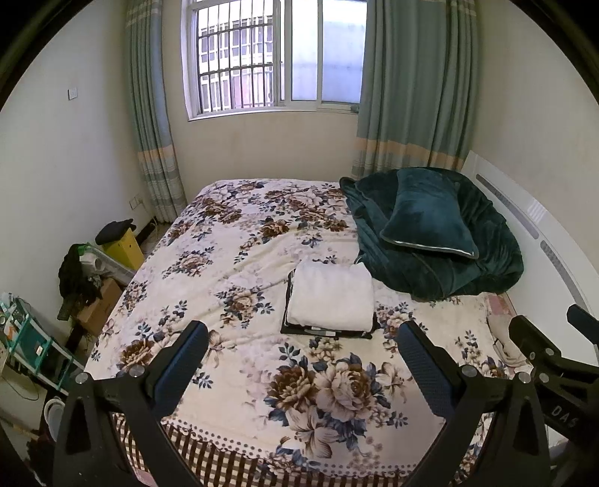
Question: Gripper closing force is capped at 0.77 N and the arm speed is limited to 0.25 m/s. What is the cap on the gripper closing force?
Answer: 0.77 N

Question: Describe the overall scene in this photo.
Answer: A bedroom is seen from the foot of a bed, with a barred window and curtains on the far wall. Some bedding and folded fabric lie on the bed, and assorted belongings are piled along the left wall. Black gripper parts are visible at the bottom of the view.

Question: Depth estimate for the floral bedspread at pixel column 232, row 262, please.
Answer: The floral bedspread at pixel column 232, row 262 sits about 88.3 cm away.

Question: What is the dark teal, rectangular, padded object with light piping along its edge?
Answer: It is a pillow.

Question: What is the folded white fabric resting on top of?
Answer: It is resting on a dark, flat item that lies on the bed.

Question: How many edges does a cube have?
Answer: A cube has twelve edges.

